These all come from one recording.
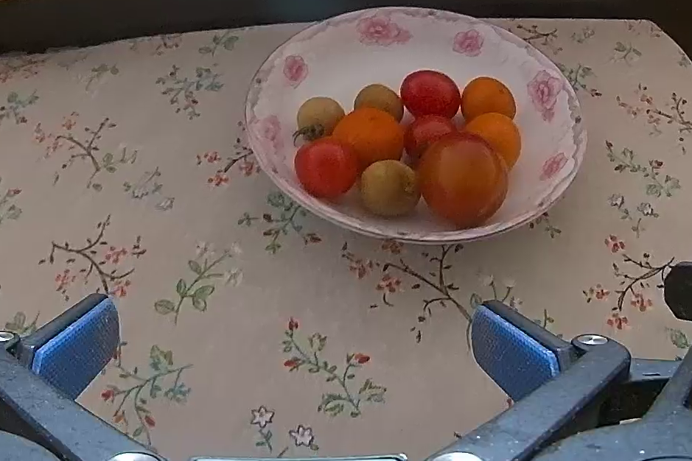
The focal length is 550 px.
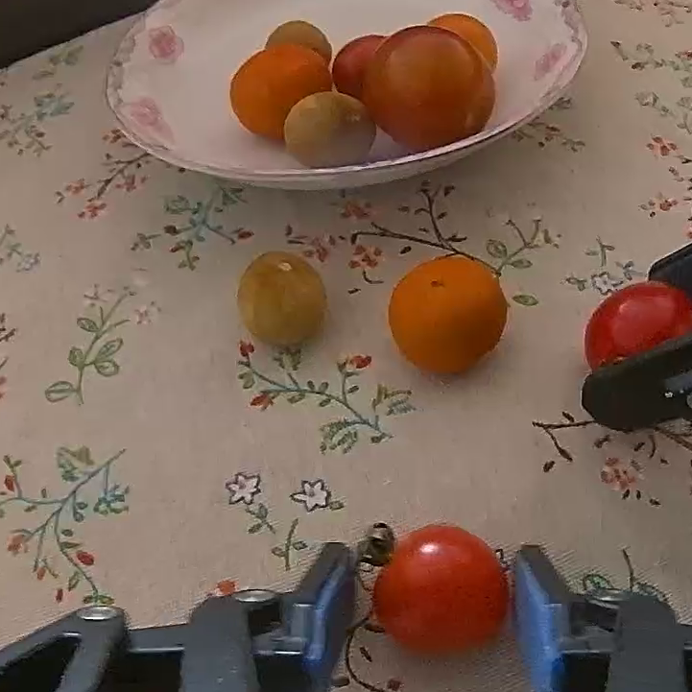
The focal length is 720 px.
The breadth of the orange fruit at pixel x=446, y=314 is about 3.2 cm.
